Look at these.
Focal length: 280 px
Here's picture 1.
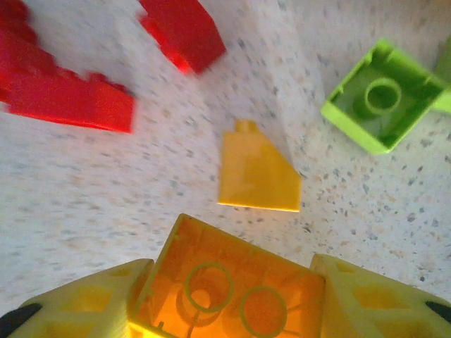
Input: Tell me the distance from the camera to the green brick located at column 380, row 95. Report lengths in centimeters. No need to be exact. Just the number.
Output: 11
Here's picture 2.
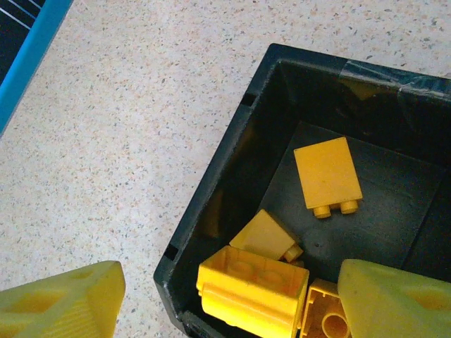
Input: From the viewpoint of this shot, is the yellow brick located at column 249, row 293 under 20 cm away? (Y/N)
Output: Y.
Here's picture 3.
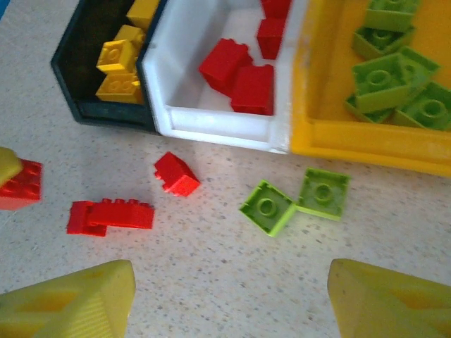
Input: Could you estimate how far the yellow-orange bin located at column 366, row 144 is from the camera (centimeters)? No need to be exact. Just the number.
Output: 18
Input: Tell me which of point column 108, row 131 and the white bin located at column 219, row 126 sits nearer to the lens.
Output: white bin located at column 219, row 126
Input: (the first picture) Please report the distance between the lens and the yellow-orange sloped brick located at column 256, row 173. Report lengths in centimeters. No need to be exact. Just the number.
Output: 10
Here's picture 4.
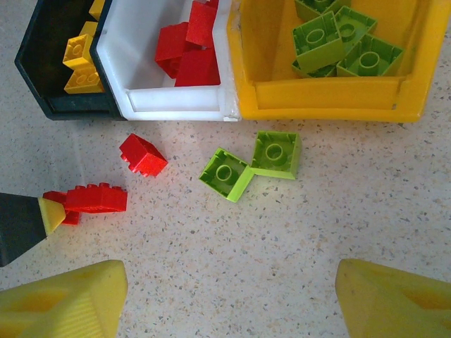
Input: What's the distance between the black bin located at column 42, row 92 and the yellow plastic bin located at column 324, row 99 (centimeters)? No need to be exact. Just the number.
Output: 29
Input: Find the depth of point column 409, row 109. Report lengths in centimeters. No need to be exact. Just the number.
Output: 17
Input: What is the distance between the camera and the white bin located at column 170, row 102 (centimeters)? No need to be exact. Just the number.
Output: 24
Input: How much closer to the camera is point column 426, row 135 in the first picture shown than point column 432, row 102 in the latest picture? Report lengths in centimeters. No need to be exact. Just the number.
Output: 7
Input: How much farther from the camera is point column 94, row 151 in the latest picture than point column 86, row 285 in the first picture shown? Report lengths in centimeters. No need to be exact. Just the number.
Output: 24
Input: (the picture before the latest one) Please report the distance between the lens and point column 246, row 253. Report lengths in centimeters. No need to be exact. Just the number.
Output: 23
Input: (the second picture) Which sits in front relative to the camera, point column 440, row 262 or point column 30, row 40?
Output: point column 440, row 262
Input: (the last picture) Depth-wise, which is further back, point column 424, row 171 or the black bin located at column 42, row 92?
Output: black bin located at column 42, row 92
